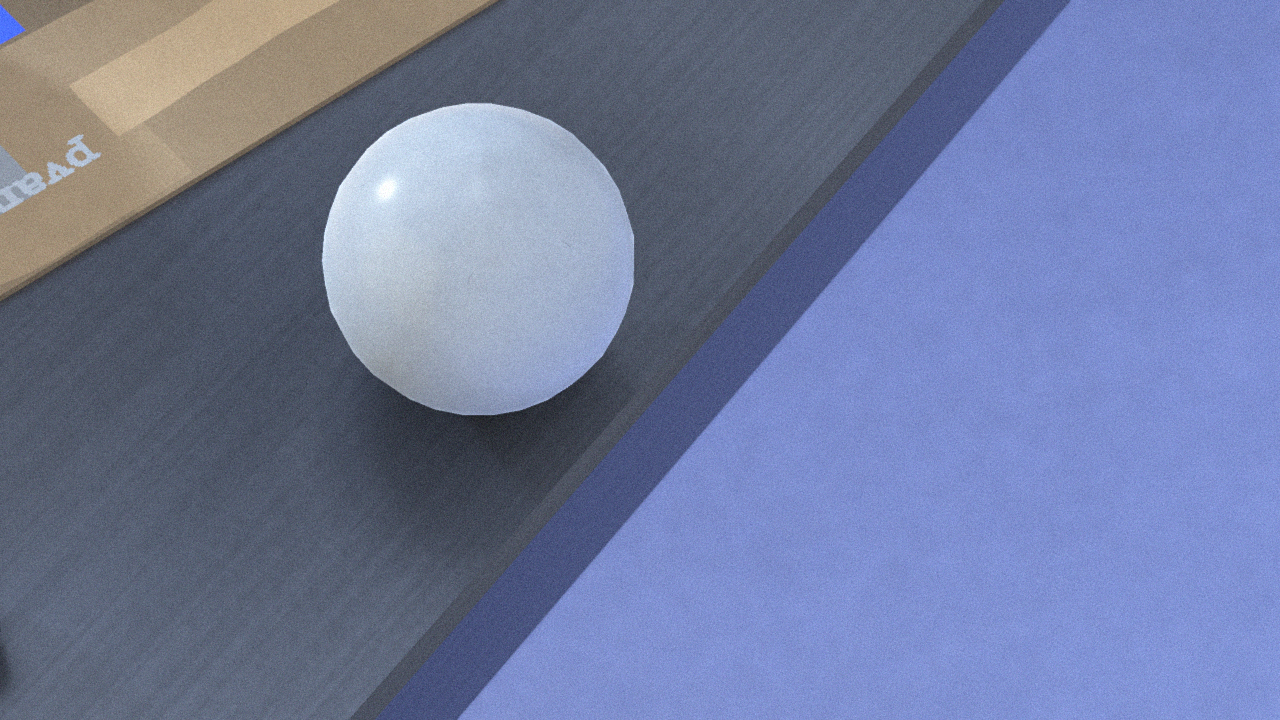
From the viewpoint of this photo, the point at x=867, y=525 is 123.2cm away.
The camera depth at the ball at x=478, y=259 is 32.5cm.
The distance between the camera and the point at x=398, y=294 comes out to 32.8cm.
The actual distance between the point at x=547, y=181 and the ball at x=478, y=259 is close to 1.4cm.
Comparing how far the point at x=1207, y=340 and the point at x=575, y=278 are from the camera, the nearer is the point at x=575, y=278.
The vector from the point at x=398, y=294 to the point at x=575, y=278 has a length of 2.3cm.
